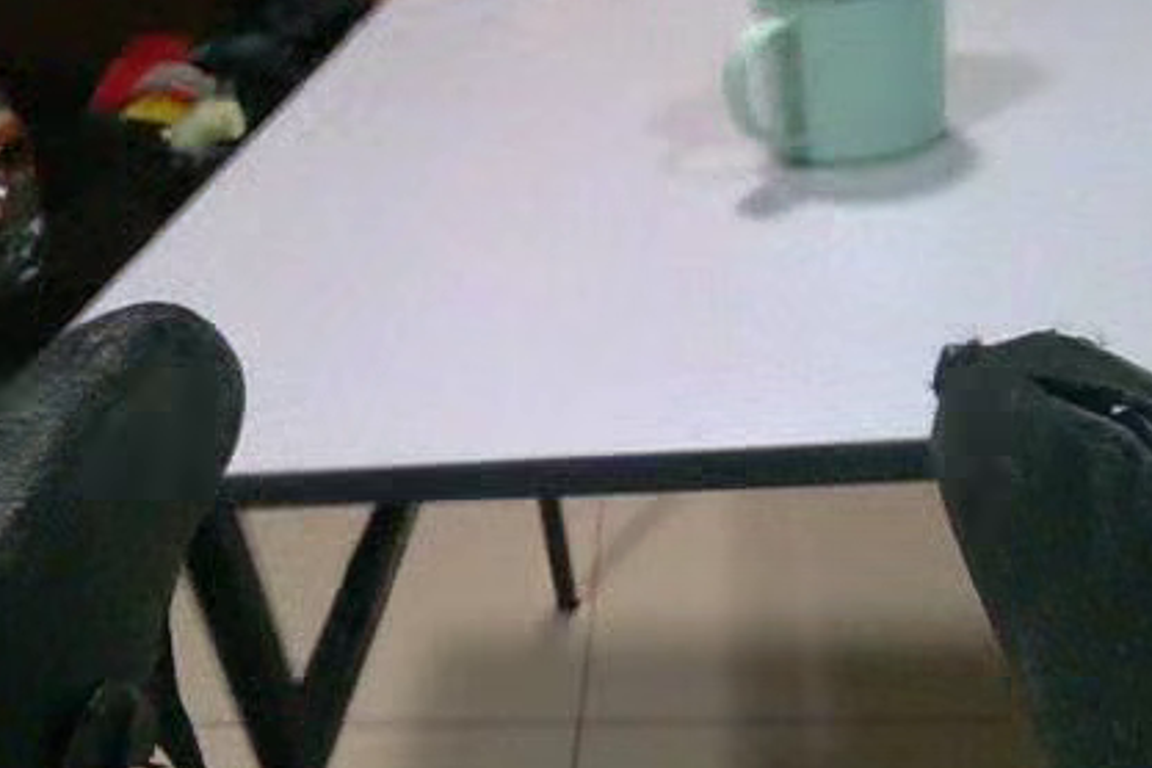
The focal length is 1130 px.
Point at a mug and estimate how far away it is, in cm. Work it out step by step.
Position in the image: (841, 64)
Edges: (732, 54), (942, 51)
Size in pixels = √((942 - 732)² + (54 - 51)²) = 210 px
Real size ≈ 8.4 cm
Distance = focal length × real size / size in pixels = 1130 × 8.4 / 210 = 45.2 cm
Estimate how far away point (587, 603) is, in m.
1.124
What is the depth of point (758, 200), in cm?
47.2
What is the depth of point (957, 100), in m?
0.510
